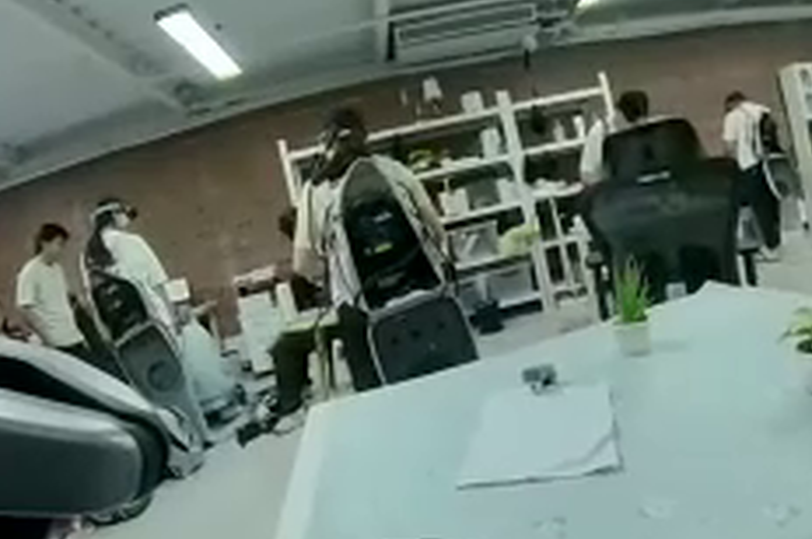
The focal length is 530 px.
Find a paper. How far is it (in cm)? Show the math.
Location: (544, 432)
Edges: (469, 440), (612, 426)
Size in the image = sqrt((612 - 469)**2 + (440 - 426)**2) = 144 px
True size ~ 15.2 cm
Depth = focal length * true size / size in the image = 530 * 15.2 / 144 = 55.9 cm
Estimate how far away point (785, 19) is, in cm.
489.4
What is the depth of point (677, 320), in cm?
80.3
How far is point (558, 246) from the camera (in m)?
4.616
